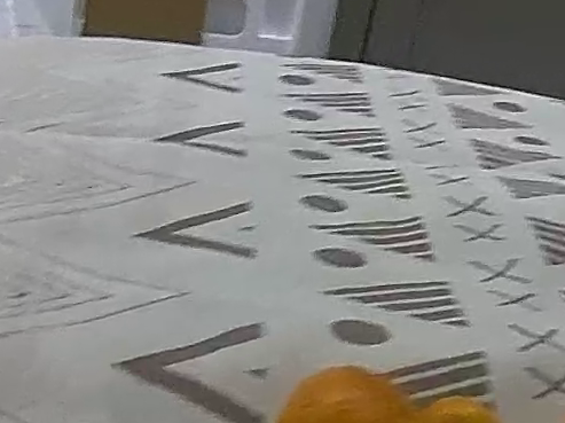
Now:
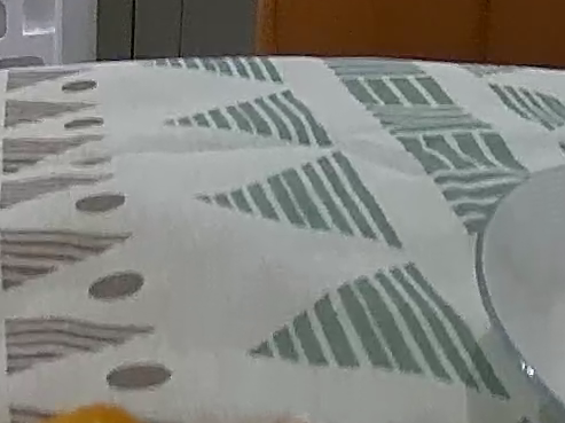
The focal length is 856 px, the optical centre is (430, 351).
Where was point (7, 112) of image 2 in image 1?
[453, 114]
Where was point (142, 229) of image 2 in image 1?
out of view
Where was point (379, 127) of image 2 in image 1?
out of view
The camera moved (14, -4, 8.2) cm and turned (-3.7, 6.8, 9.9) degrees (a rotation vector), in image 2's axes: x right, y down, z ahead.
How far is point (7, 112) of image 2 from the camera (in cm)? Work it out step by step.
Match in image 1: (453, 114)
Lens distortion: too large to triangulate
Estimated depth ≈ 36.5 cm
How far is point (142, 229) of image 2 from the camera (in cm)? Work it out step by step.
Match in image 1: out of view, so can't triangulate
Estimated depth ≈ 29.4 cm
